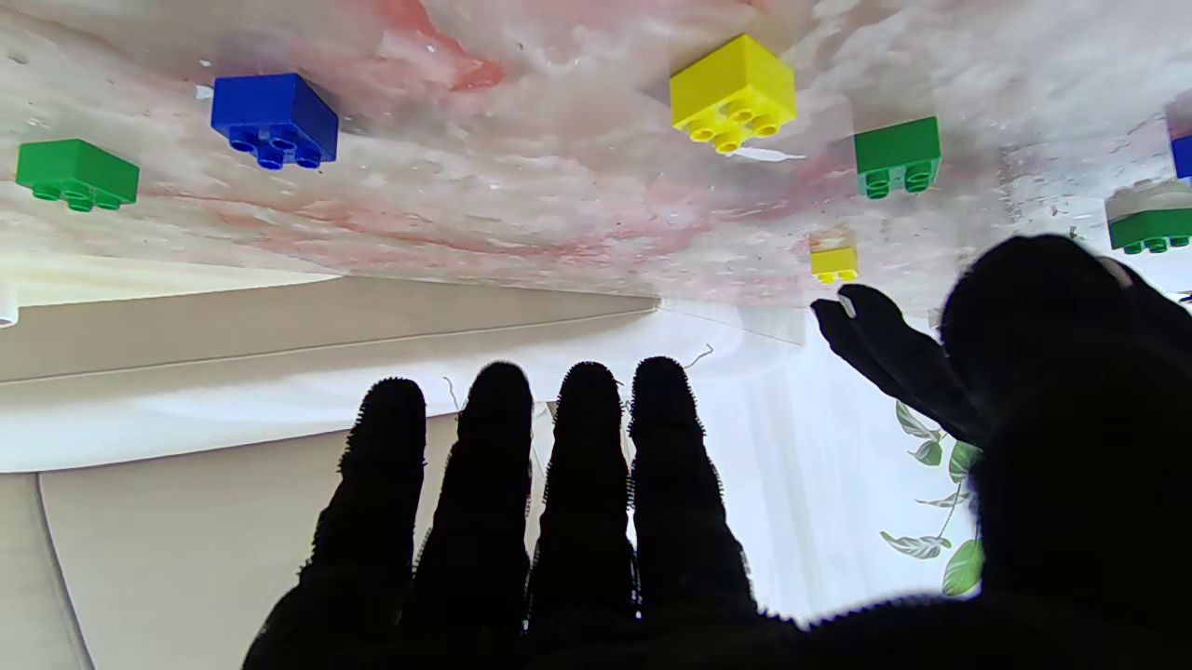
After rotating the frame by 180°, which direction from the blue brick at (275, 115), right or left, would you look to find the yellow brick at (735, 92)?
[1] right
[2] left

2

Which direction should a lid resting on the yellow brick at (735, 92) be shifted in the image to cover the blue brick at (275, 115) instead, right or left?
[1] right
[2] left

2

